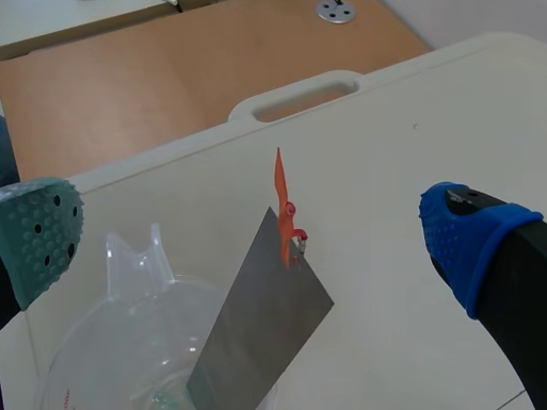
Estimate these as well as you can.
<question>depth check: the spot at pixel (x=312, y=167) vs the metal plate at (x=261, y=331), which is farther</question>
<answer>the spot at pixel (x=312, y=167)</answer>
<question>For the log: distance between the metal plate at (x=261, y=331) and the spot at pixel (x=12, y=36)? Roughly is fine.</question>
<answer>77 cm</answer>
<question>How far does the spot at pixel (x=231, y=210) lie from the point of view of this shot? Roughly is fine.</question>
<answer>31 cm</answer>
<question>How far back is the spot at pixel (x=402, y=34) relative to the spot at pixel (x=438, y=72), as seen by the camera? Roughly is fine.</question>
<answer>36 cm</answer>
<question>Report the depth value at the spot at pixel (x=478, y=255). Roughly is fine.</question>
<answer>9 cm</answer>
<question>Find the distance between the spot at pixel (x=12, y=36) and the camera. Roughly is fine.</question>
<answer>70 cm</answer>
